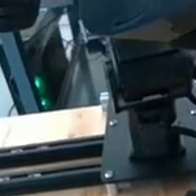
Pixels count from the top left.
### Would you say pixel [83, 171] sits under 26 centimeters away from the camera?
No

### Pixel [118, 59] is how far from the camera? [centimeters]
40.2 centimeters

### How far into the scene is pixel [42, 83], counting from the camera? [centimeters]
185.1 centimeters

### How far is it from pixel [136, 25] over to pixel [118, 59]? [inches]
11.2 inches

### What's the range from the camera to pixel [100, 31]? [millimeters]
134 millimeters

